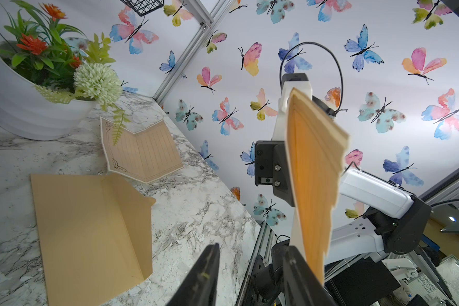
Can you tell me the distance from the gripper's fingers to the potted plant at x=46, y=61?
About 15.5 inches
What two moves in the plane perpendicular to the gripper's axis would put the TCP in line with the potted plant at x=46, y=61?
Left by 12.1 inches / up by 3.3 inches
